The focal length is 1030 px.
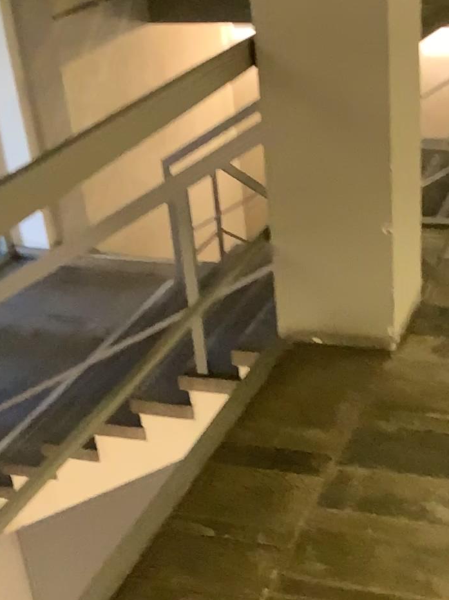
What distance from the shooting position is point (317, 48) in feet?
9.11

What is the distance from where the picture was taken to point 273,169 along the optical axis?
2.99 meters

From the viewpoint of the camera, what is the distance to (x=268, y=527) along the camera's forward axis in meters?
2.33

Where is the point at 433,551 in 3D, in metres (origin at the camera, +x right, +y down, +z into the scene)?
(0.46, 0.55, 2.19)

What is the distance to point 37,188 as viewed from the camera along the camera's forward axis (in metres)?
1.97

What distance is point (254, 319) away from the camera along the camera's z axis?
4.66 metres

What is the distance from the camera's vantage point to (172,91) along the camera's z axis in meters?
2.41

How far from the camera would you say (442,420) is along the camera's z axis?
2.69 m

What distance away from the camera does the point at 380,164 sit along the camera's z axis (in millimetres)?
2862

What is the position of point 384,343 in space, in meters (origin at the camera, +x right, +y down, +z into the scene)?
(0.48, 0.13, 3.08)

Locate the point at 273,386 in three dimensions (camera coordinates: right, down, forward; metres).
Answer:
(0.14, 0.25, 2.94)

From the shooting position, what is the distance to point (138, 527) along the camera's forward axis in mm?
2365
